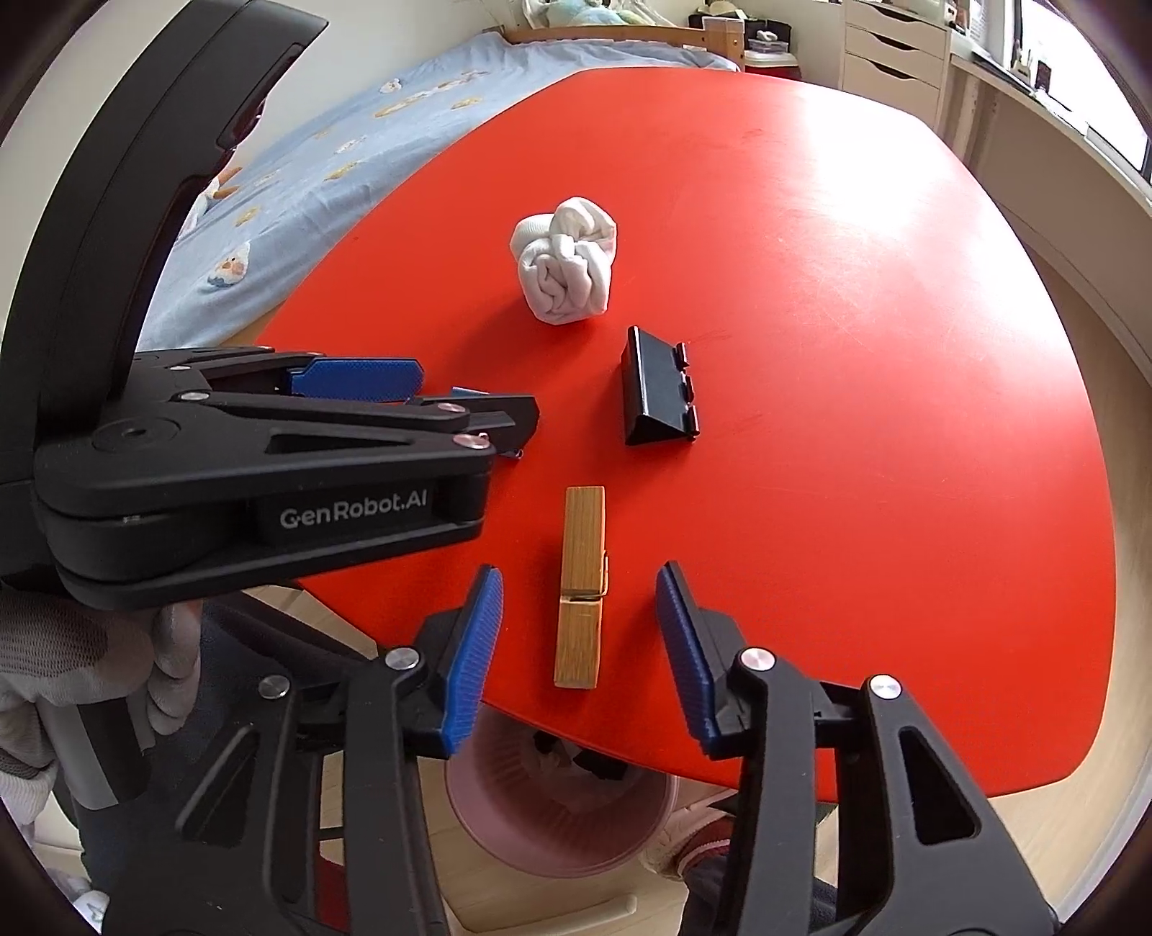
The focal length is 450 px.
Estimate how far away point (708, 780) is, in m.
0.097
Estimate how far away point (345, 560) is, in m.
0.064
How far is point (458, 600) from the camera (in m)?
0.136
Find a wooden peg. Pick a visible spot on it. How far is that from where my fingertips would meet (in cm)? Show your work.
Where the fingertips would meet: at (579, 589), depth: about 12.9 cm
Wooden peg: at (585, 560), depth: about 12.6 cm
Ahead = object depth - fingertip depth = 12.6 - 12.9 = -0.3 cm
Right of the fingertips: about 0.2 cm
Down from the fingertips: about -1.0 cm
Distance = sqrt(ahead^2 + right^2 + down^2) = sqrt((-0.3)^2 + 0.2^2 + (-1.0)^2) = 1.1 cm
